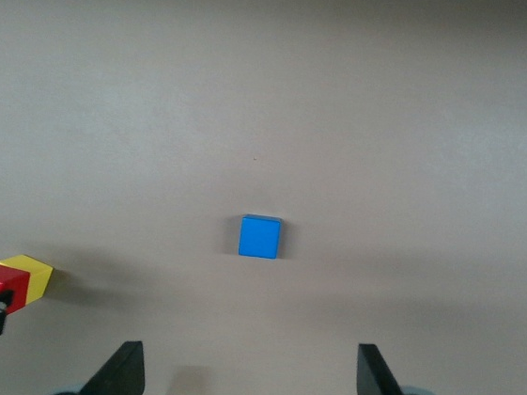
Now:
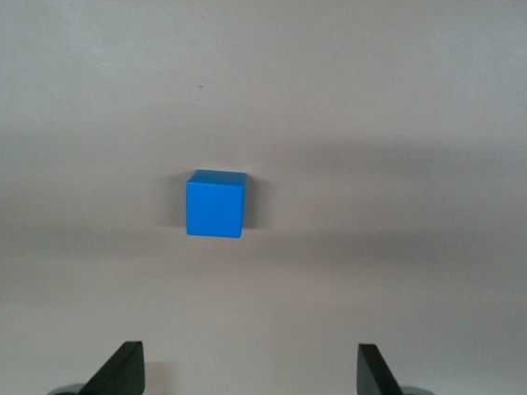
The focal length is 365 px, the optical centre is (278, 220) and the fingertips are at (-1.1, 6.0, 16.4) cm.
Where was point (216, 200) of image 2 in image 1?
[261, 230]
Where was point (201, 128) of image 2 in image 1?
[252, 186]
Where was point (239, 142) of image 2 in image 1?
[277, 197]
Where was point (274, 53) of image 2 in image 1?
[304, 140]
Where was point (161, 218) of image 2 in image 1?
[218, 246]
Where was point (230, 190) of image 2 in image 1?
[271, 224]
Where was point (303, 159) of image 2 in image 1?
[321, 210]
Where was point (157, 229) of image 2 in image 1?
[215, 253]
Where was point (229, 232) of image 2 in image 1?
[268, 254]
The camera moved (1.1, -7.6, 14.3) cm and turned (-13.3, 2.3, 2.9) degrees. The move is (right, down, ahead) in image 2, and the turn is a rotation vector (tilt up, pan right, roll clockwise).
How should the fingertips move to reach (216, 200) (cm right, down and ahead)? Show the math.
Match in image 1: (261, 230)
Lens distortion: small
Without the rotation = (261, 230) rotated by (13.3, -2.3, -2.9) degrees = (244, 145)
Shift in y = 145 - 200 = -55 px
Pixels from centre = 145 - 220 = -75 px
Depth = (focal length × move down - pixels from centre × move ahead) / shift = (365 × (-7.6) - (-75) × 14.3) / (-55) = (-2774 - (-1072.5)) / (-55) = -1701.5 / (-55) = 30.9 cm
Right of the camera = (x - centre x) × depth / focal length = (216 - 278) × 30.9 / 365 = -5.2 cm
Down from the camera = (y - centre y) × depth / focal length = (200 - 220) × 30.9 / 365 = -1.7 cm
Offset = (right, down, depth) - fingertips = (-5.2, -1.7, 30.9) - (-1.1, 6.0, 16.4) = (-4.1, -7.7, 14.5) cm
Between the fingers? no
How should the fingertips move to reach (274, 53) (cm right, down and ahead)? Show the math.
Match in image 1: (304, 140)
Lens distortion: small
Without the rotation = (304, 140) rotated by (13.3, -2.3, -2.9) degrees = (284, 44)
Shift in x = 284 - 274 = 10 px
Pixels from centre = 284 - 278 = 6 px
Depth = (focal length × move right - pixels from centre × move ahead) / shift = (365 × 1.1 - 6 × 14.3) / 10 = (401.5 - 85.8) / 10 = 315.7 / 10 = 31.6 cm
Right of the camera = (x - centre x) × depth / focal length = (274 - 278) × 31.6 / 365 = -0.3 cm
Down from the camera = (y - centre y) × depth / focal length = (53 - 220) × 31.6 / 365 = -14.5 cm
Offset = (right, down, depth) - fingertips = (-0.3, -14.5, 31.6) - (-1.1, 6.0, 16.4) = (0.8, -20.5, 15.2) cm
Between the fingers? no
